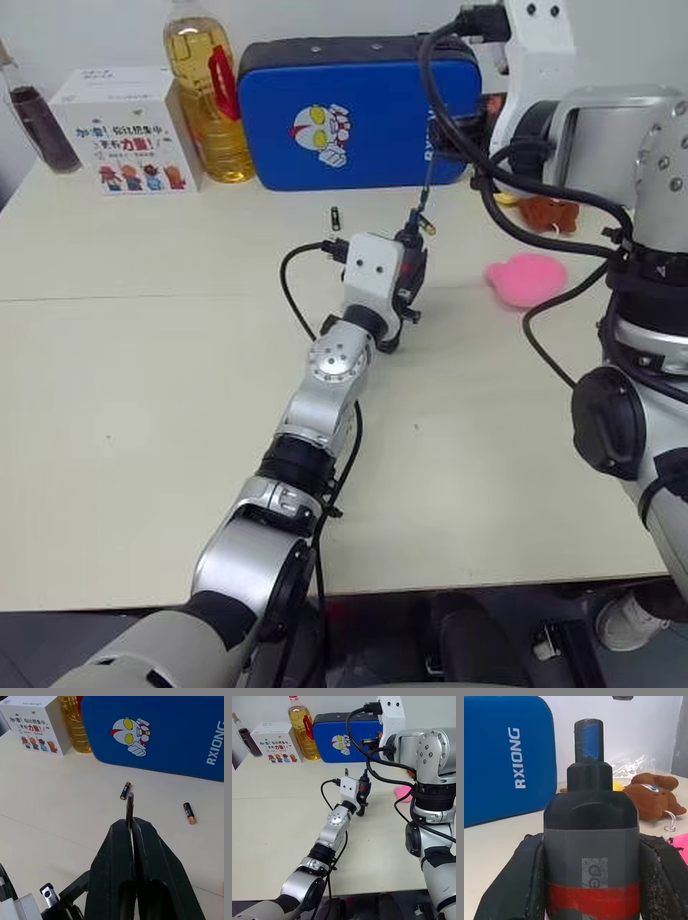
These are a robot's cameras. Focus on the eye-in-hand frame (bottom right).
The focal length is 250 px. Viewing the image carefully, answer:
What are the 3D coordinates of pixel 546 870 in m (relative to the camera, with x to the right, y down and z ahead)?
(-0.010, 0.022, 0.085)

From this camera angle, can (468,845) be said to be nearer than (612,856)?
No

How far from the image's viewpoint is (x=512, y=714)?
38.0cm

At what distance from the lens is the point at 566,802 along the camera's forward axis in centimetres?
8.2

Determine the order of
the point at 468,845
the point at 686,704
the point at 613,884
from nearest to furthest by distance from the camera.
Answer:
the point at 613,884 → the point at 468,845 → the point at 686,704

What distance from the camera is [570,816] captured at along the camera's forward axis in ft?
0.257

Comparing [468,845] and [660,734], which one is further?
[660,734]

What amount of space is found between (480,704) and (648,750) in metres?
0.544

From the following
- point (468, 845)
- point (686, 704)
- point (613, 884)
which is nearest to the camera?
point (613, 884)

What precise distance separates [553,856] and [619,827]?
2.3cm

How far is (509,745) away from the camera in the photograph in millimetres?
392

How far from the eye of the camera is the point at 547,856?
8.4cm

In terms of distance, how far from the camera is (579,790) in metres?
0.092

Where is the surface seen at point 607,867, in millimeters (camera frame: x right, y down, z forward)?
(10, 18, 76)

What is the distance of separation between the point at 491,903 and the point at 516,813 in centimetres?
38.8

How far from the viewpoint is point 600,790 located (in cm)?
9.2

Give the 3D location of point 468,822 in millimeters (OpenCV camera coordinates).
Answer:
(-174, 23, 396)

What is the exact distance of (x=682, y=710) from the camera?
2.530 ft

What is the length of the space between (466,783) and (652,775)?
34.1 cm

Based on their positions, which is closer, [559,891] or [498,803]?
[559,891]

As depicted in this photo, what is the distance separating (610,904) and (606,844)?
0.019m

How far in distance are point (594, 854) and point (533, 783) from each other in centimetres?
37.3

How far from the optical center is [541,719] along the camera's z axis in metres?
0.406
